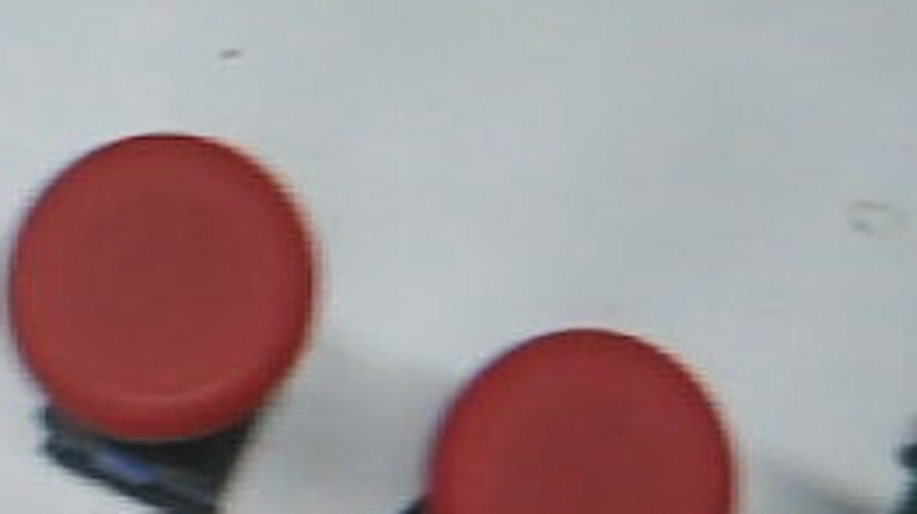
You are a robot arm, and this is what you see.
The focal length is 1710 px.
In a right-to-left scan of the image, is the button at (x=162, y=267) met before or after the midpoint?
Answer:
after
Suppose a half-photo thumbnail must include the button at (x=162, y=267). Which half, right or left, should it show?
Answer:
left
